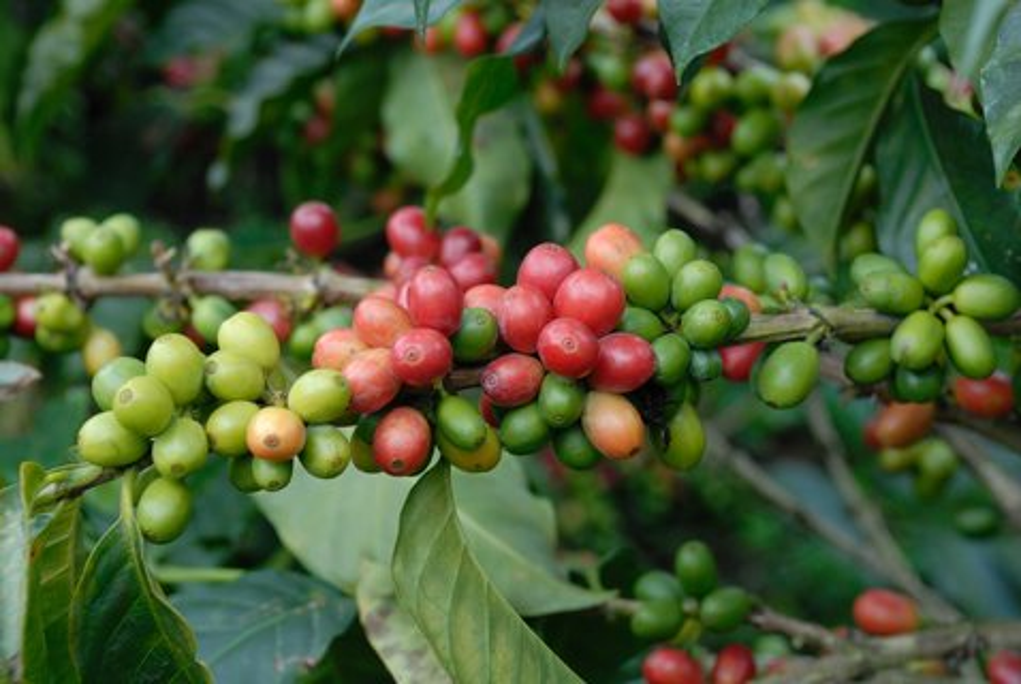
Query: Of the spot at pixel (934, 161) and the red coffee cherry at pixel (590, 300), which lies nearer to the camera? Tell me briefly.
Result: Should be the red coffee cherry at pixel (590, 300).
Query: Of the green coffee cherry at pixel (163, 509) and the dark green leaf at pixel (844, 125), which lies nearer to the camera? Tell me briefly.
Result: Should be the green coffee cherry.
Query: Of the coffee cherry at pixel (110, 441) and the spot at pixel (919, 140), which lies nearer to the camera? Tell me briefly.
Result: Should be the coffee cherry at pixel (110, 441).
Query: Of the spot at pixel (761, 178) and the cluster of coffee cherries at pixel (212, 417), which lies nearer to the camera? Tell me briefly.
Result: Should be the cluster of coffee cherries at pixel (212, 417).
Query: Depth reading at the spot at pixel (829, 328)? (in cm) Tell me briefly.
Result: 41.7 cm or so.
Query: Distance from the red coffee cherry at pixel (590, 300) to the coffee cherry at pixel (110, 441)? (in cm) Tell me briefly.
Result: approx 10.5 cm
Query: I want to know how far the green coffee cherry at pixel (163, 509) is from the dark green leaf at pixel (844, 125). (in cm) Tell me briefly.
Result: About 21.9 cm, straight-line.
